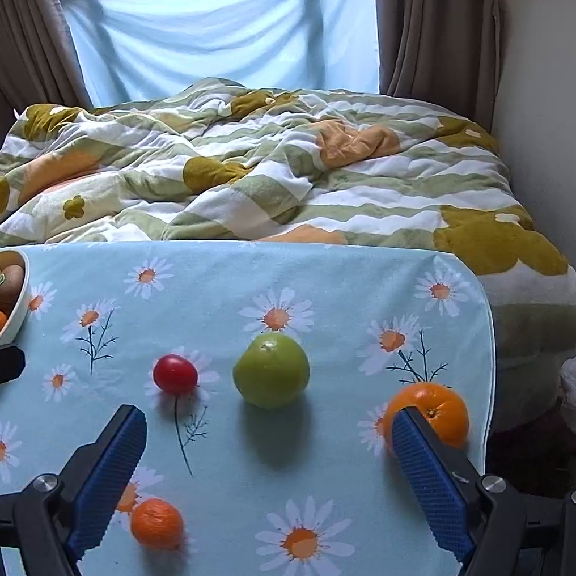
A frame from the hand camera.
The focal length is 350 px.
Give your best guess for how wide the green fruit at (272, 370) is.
5.3 cm.

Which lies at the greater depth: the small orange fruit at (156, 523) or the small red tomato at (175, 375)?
The small red tomato.

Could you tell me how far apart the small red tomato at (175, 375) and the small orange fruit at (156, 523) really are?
11.1 cm.

